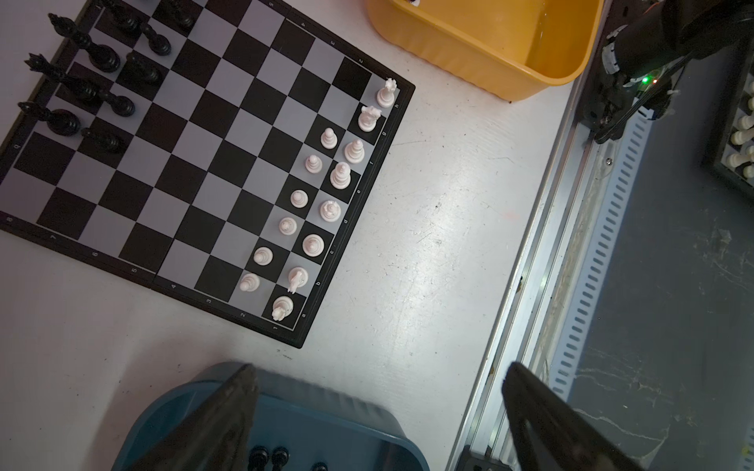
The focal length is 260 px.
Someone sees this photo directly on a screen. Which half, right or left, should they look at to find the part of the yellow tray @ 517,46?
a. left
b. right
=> b
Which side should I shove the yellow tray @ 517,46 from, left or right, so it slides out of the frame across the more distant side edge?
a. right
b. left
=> a
